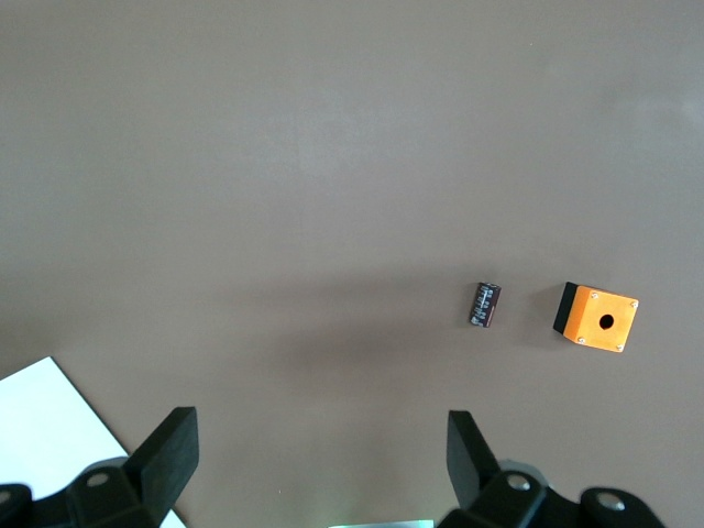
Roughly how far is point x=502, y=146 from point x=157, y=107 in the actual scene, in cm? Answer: 47.7 cm
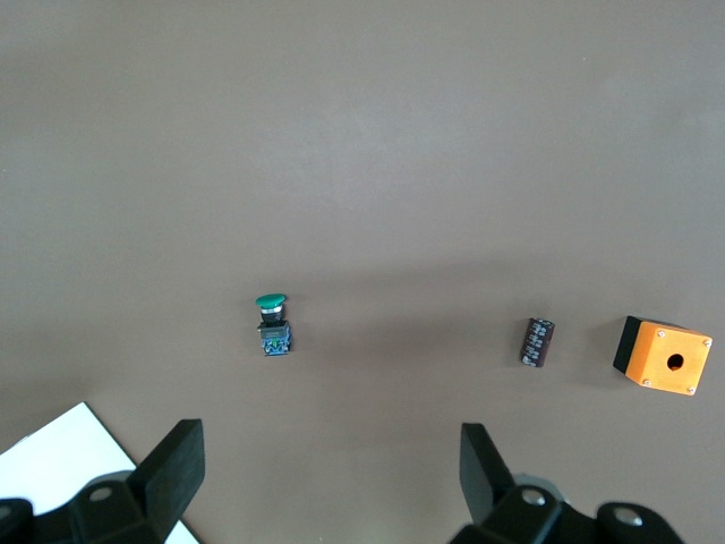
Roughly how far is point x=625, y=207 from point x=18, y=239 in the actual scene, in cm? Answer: 81.4 cm
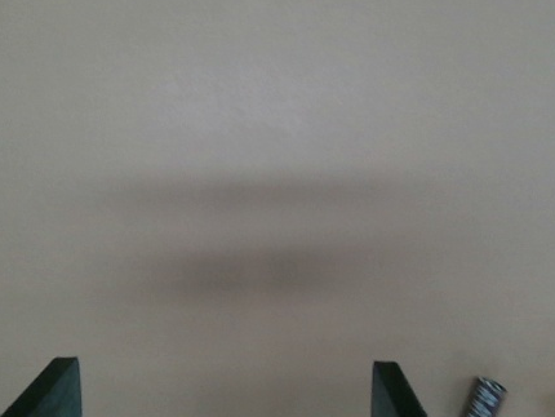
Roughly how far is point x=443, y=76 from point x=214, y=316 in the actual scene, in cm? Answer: 34.0 cm
